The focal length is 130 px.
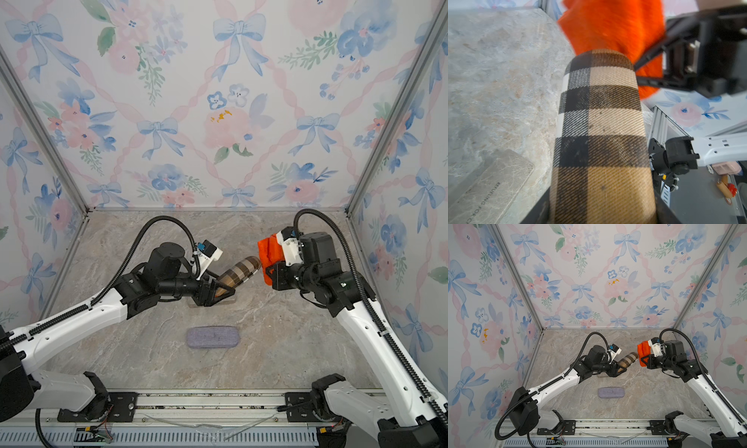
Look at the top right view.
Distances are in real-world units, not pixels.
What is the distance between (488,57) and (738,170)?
1.06 m

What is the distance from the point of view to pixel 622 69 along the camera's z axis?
3.76 inches

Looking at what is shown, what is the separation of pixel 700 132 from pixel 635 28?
2.412 feet

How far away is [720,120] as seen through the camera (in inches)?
21.77

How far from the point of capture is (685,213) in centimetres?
40.4

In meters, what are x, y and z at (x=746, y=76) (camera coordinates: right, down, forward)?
(0.122, -0.027, 0.100)

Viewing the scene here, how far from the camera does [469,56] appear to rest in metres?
0.34

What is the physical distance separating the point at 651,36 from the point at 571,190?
0.449ft

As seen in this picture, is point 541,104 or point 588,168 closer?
point 588,168

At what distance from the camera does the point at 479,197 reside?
198 mm

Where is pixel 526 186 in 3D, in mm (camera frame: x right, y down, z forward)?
(-143, 141, 256)

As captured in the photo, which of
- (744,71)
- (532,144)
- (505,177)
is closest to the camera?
(744,71)

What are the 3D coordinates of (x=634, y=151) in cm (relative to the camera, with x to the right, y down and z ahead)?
(2.1, 2.1, 7.2)

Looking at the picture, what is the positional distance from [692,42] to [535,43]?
19.91 inches

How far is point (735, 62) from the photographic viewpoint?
9.5 cm

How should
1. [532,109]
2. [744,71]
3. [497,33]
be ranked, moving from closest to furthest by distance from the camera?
1. [744,71]
2. [532,109]
3. [497,33]

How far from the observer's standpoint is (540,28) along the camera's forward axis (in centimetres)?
52.3

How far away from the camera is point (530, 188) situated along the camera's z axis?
257 mm

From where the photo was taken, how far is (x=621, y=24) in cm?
10.9

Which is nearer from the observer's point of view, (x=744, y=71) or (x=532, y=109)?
(x=744, y=71)

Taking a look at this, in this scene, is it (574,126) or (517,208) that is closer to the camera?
(574,126)

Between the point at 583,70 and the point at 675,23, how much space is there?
0.358 ft

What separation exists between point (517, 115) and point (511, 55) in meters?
0.20
